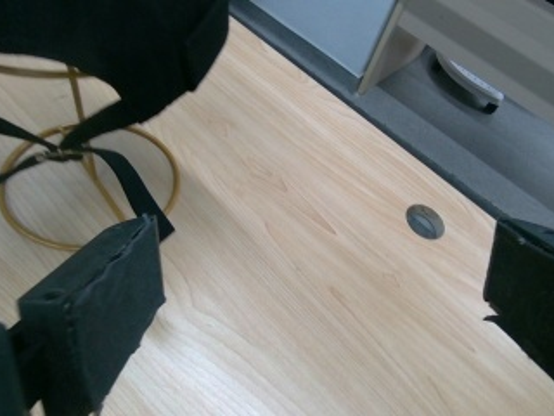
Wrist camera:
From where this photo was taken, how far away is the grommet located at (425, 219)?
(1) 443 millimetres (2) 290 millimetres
1
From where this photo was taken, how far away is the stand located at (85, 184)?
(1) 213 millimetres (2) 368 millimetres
2
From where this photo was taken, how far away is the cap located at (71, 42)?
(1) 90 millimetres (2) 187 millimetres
2
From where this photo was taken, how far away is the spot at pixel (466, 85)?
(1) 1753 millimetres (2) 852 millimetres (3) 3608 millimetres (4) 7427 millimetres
1
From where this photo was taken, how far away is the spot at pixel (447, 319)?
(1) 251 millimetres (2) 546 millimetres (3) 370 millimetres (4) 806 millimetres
3
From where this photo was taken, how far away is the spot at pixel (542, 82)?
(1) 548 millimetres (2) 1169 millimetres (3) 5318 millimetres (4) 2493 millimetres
2
